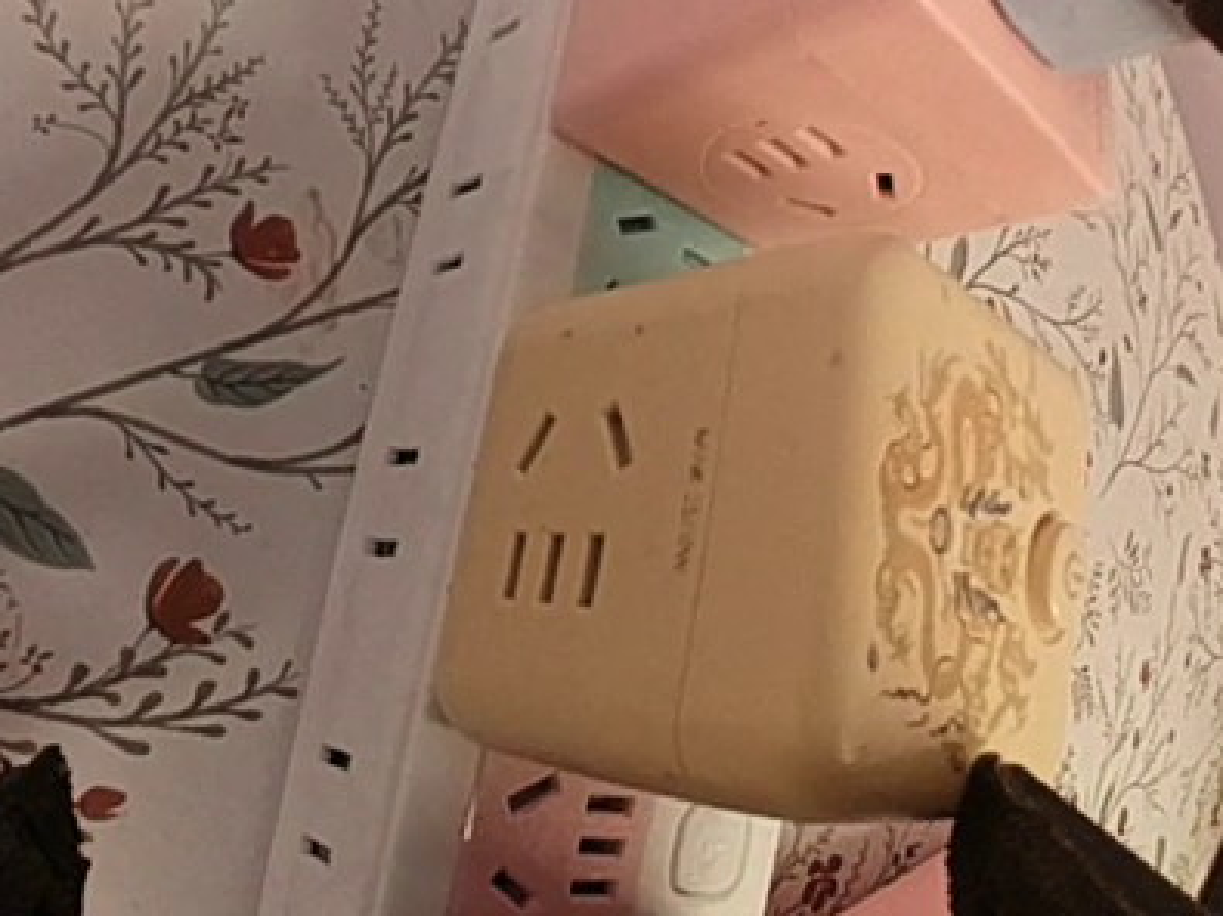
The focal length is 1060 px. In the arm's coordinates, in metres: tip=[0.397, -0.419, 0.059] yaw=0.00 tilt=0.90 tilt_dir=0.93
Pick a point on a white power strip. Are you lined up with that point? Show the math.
White power strip: pixel (379, 778)
Spot straight below the gripper: (346, 779)
Offset right in the image ≈ 0.002 m
Offset up in the image ≈ 0.001 m
Image right, in the arm's axes = (cos(yaw), sin(yaw)) = (cos(0.00), sin(0.00)) = (1.000, 0.000)
Image up, in the arm's axes = (-sin(yaw), cos(yaw)) = (0.000, 1.000)
Move = offset right × image right + offset up × image up = 0.002 × (1.000, 0.000) + 0.001 × (0.000, 1.000) = (0.002, 0.001) m
Goal = tip + move = (0.397, -0.419) + (0.002, 0.001) = (0.399, -0.418) m
Distance to move = √(0.002² + 0.001²) = 0.002 m
Lined up (within 0.02 m)? 0.002 < 0.02, so yes
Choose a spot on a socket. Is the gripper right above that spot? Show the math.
Socket: pixel (791, 57)
Spot straight below the gripper: (346, 779)
Offset right in the image ≈ 0.028 m
Offset up in the image ≈ 0.084 m
Image right, in the arm's axes = (cos(yaw), sin(yaw)) = (cos(0.00), sin(0.00)) = (1.000, 0.000)
Image up, in the arm's axes = (-sin(yaw), cos(yaw)) = (0.000, 1.000)
Move = offset right × image right + offset up × image up = 0.028 × (1.000, 0.000) + 0.084 × (0.000, 1.000) = (0.028, 0.084) m
Goal = tip + move = (0.397, -0.419) + (0.028, 0.084) = (0.425, -0.335) m
Distance to move = √(0.028² + 0.084²) = 0.089 m
Lined up (within 0.02 m)? 0.089 ≥ 0.02, so no
